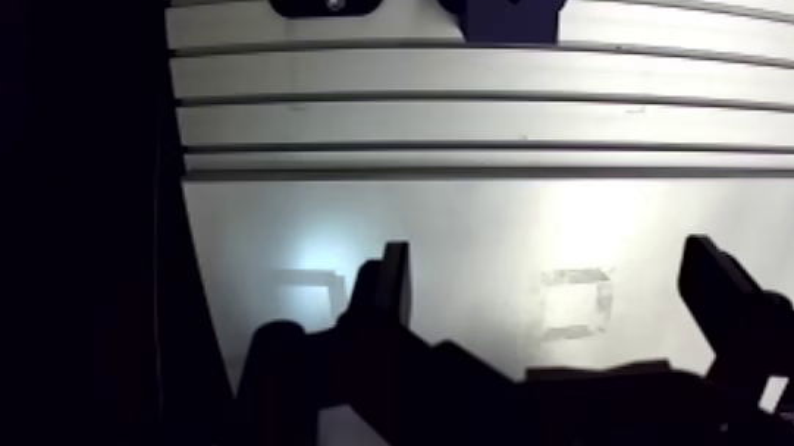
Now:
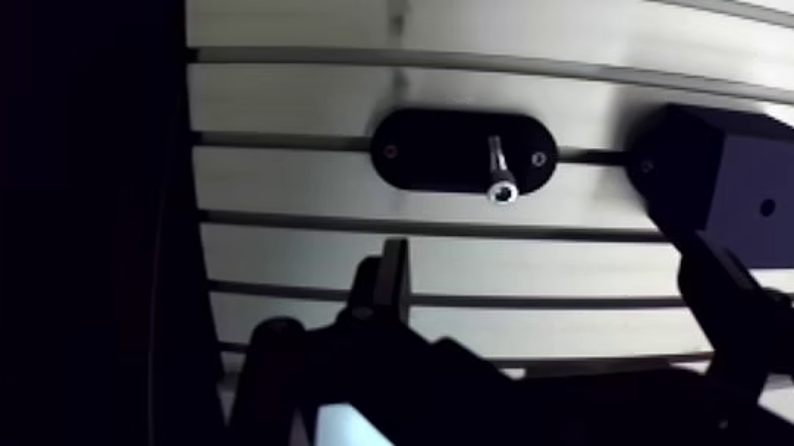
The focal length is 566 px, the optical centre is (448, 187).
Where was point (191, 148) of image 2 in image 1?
[164, 10]
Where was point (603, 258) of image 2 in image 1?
[431, 60]
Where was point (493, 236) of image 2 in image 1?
[352, 48]
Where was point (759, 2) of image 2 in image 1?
out of view
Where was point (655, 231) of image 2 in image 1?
[461, 38]
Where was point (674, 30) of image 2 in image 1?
out of view
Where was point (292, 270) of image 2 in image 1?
[227, 83]
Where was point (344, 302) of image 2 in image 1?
[261, 104]
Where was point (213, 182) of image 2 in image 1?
[178, 30]
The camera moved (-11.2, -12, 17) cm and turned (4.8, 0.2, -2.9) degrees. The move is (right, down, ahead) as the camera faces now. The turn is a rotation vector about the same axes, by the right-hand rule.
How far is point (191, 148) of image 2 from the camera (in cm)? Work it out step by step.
Match in image 1: (164, 10)
Lens distortion: too large to triangulate
Depth ≈ 31.4 cm
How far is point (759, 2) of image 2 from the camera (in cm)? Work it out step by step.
Match in image 1: out of view, so can't triangulate
Depth ≈ 29.3 cm
